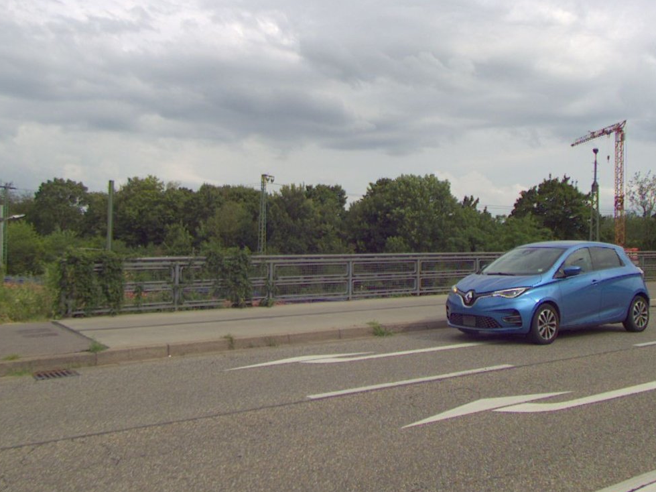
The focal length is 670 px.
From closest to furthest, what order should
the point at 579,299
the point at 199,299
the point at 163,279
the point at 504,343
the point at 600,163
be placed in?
1. the point at 504,343
2. the point at 579,299
3. the point at 163,279
4. the point at 199,299
5. the point at 600,163

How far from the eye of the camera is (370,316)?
1217 cm

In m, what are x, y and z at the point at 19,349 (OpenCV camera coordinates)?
(-3.95, 1.28, 8.34)

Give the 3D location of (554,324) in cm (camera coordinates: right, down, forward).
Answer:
(342, 114, 1034)

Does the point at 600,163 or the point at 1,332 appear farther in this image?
the point at 600,163

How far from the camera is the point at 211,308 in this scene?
43.3 feet

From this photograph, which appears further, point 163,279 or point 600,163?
point 600,163

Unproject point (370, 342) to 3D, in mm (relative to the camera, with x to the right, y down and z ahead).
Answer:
(637, 1420, 10273)

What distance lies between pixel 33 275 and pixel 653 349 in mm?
11822

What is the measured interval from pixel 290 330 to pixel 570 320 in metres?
4.41

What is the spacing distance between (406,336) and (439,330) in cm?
94

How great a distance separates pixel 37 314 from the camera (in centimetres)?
1168

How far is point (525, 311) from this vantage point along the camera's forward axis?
1009 centimetres

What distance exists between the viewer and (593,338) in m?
10.6

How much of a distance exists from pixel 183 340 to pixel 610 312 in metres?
6.97

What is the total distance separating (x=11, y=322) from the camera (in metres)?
10.9

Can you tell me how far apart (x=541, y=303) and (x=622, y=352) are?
4.39ft

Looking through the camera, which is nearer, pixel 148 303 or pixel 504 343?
pixel 504 343

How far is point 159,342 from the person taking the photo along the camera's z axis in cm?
915

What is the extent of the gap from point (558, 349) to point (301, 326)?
386 centimetres

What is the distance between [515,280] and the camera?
1045cm

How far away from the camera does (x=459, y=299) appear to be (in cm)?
1090

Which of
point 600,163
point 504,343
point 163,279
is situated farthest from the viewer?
point 600,163
